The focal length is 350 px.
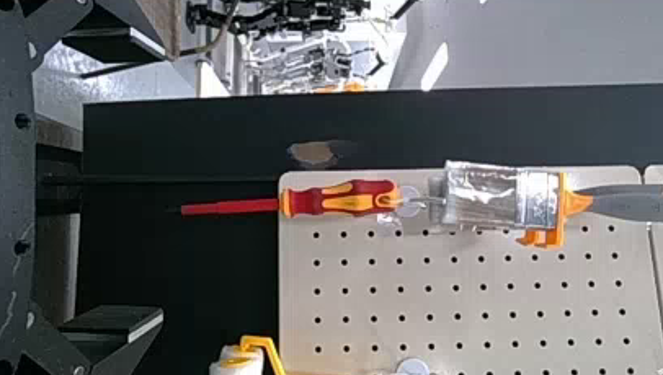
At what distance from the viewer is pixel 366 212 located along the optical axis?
0.301 meters

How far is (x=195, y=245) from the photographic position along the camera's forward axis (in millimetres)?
401

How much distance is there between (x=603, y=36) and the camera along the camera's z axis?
2.661 metres

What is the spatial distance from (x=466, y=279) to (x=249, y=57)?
137.17 inches

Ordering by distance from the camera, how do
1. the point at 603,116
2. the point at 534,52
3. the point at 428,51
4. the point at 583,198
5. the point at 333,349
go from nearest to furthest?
the point at 583,198 < the point at 333,349 < the point at 603,116 < the point at 534,52 < the point at 428,51

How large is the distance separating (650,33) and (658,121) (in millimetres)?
3234

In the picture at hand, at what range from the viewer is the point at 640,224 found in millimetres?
380

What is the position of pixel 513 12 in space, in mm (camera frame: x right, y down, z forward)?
(1664, -1608, 3186)

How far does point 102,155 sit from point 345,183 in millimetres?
321

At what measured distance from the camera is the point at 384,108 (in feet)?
1.426

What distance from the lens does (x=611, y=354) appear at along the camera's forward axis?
362 mm

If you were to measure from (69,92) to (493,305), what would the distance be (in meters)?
1.672

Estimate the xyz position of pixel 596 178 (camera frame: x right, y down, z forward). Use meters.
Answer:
(0.292, -0.010, 0.385)

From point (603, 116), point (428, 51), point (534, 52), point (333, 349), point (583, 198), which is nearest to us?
point (583, 198)

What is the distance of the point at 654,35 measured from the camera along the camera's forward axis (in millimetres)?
2672

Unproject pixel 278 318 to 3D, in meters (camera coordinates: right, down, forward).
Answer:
(-0.058, 0.143, 0.384)

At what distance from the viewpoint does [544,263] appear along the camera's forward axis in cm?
37.4

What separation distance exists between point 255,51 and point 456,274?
11.568 ft

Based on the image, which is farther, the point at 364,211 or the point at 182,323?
the point at 182,323

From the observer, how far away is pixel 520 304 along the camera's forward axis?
14.50 inches

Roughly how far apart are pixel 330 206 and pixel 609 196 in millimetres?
233

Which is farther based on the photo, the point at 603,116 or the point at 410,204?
the point at 603,116

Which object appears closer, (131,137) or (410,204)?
(410,204)
